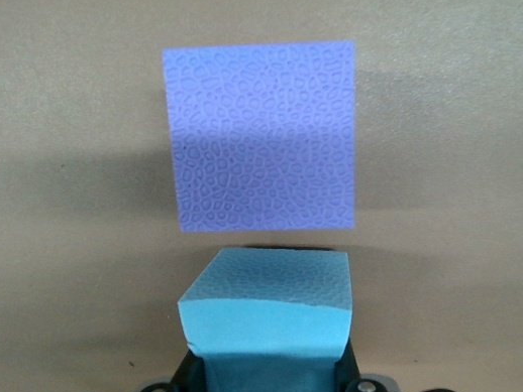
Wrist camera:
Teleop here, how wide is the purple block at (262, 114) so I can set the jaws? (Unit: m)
That'd be about 0.063 m.
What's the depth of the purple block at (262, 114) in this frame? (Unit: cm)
Around 13.0 cm.
